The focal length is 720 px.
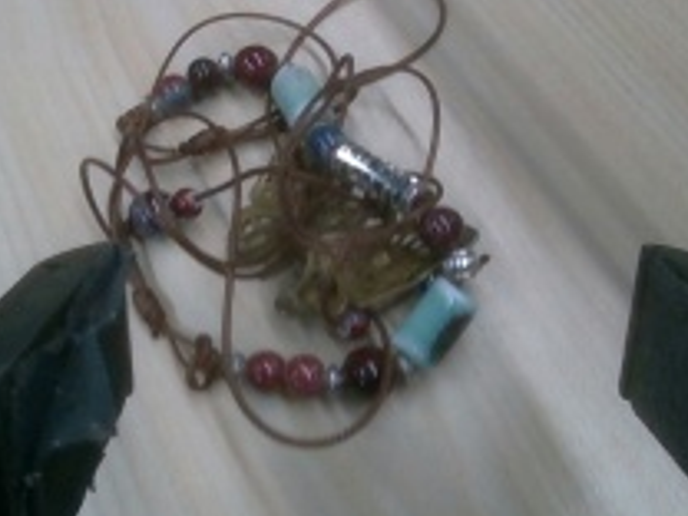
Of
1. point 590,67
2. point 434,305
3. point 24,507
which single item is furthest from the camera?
point 590,67

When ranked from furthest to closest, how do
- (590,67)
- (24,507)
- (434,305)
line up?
1. (590,67)
2. (434,305)
3. (24,507)

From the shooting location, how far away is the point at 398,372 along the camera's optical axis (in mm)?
130

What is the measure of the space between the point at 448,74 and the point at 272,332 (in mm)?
68

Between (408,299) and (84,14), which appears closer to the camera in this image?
(408,299)

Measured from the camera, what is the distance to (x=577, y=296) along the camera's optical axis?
0.14m

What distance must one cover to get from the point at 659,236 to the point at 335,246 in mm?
64

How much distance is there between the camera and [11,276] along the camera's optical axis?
0.14 meters

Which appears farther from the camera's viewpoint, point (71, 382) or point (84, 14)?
point (84, 14)

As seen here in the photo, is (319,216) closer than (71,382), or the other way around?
(71,382)

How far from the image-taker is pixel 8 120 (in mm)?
157

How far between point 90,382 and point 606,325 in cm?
9.5

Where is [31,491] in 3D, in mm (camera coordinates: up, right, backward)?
(-22, -29, -66)

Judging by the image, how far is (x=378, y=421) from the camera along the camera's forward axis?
0.13 meters

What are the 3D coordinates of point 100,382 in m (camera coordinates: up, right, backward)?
(-0.015, -0.029, -0.084)

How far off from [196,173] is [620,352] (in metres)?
0.09

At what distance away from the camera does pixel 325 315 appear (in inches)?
5.24

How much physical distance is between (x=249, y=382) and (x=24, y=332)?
6.3 cm

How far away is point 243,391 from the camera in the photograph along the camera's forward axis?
13.3cm

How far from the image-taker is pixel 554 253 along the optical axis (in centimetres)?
14.2

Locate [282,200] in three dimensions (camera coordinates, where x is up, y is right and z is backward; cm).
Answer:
(1.1, -1.2, -13.9)

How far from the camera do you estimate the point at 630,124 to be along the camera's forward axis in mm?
152

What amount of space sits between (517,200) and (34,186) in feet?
0.33
